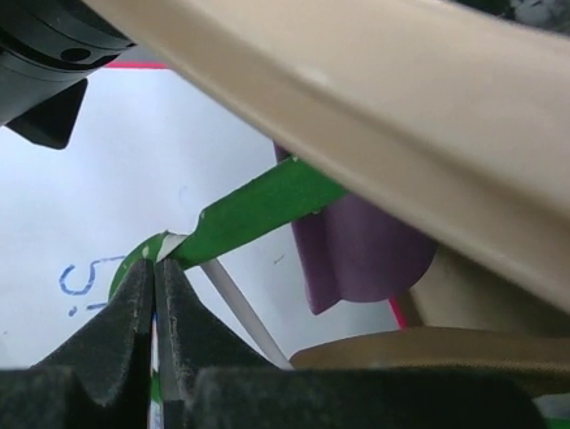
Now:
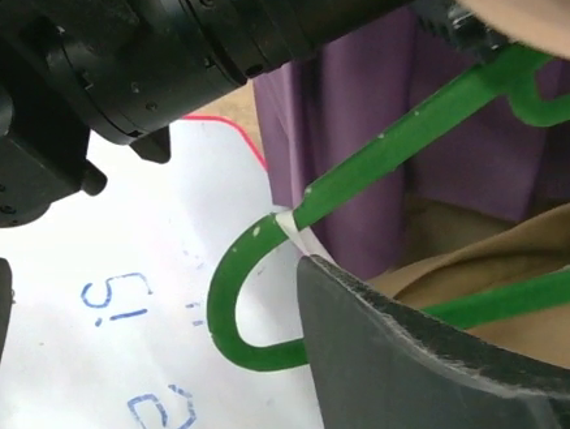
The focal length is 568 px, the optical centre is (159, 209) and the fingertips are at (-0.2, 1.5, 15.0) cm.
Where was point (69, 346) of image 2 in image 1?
[36, 335]
